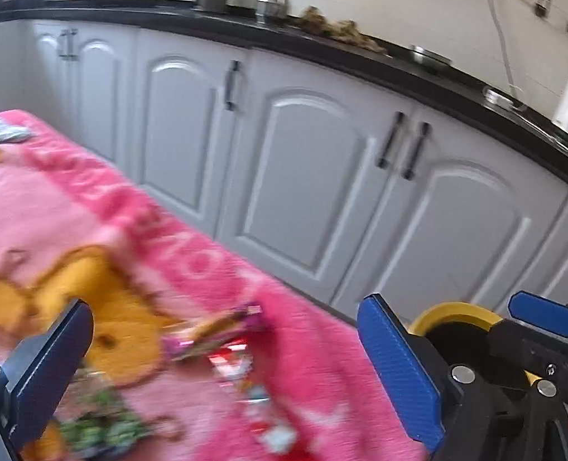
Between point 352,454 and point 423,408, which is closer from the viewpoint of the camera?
point 423,408

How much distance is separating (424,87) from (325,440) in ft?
2.01

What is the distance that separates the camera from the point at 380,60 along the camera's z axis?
615mm

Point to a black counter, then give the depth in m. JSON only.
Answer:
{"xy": [331, 47], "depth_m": 0.631}

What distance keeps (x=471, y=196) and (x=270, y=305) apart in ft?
1.85

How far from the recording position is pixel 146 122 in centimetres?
97.0

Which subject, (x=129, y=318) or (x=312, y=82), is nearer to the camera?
(x=129, y=318)

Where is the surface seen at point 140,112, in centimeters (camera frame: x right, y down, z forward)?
(-43.9, -37.1, 95.9)

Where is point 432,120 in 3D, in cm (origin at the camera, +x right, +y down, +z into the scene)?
(30.7, -21.2, 62.4)

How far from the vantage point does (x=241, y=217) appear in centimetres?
96.7

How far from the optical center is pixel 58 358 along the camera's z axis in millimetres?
78

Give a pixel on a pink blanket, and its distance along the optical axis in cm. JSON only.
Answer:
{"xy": [9, 214], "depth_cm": 28.0}

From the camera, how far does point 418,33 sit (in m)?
0.98

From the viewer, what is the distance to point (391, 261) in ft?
2.66

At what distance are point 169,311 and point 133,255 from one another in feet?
0.23

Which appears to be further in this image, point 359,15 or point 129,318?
point 359,15

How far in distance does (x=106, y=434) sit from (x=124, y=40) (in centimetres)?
106.3

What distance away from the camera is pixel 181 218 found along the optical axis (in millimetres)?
1086

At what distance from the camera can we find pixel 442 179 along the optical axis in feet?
2.19
